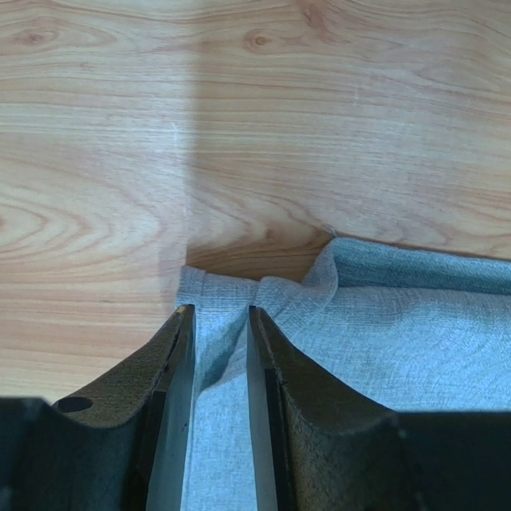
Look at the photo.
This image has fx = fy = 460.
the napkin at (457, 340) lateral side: right
